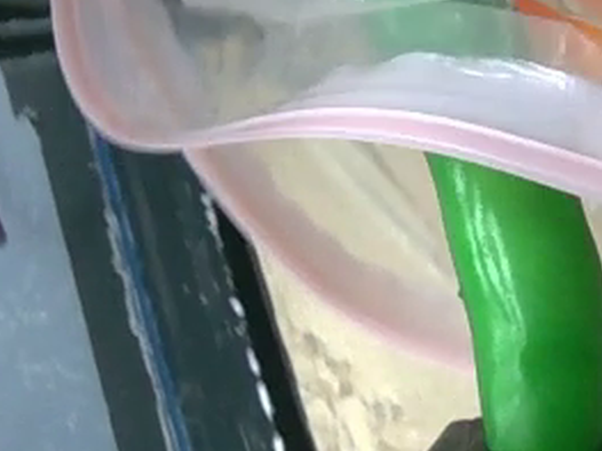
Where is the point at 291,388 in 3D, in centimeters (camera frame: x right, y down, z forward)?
(-0.2, 5.6, 35.5)

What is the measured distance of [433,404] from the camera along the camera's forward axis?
0.291 m

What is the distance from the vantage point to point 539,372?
0.116 m

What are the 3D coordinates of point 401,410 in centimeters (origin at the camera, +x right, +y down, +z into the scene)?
(3.1, 5.6, 30.4)

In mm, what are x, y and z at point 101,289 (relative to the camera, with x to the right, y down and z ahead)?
(-78, 26, 444)

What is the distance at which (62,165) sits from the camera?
1.517ft

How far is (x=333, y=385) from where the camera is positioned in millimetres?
331

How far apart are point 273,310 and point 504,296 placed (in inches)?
9.40

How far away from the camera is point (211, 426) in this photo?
391 millimetres

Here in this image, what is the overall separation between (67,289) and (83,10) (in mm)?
294

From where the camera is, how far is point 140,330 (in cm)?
41.8

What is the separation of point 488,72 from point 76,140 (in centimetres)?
34.5

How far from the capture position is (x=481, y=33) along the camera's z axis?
0.128 meters

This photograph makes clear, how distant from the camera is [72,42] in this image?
187 mm

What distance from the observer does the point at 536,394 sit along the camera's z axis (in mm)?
115
